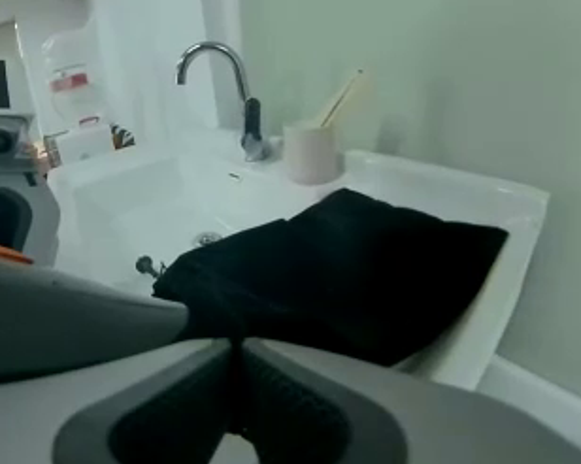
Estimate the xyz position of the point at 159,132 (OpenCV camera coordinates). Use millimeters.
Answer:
(-681, -520, 1328)

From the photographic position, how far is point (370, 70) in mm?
522

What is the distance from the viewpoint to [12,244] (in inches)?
4.97

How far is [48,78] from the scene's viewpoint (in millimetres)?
930

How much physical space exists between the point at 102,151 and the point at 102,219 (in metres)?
0.77

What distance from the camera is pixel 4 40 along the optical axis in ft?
7.19

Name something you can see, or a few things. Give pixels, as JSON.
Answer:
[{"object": "cloth", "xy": [340, 268]}]

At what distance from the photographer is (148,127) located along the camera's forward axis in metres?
1.48

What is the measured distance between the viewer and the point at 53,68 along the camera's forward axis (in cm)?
91.1

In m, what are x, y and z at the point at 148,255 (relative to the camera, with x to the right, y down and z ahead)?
(-0.301, 0.056, 0.560)

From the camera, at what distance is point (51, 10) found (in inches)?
94.78

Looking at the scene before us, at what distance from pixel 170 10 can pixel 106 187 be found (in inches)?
26.57

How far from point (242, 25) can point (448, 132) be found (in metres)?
0.66

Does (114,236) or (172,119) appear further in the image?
(172,119)

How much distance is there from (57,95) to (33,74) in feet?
11.13

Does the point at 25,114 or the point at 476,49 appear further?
the point at 476,49

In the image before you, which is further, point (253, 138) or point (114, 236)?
point (114, 236)

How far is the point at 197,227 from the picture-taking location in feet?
2.13
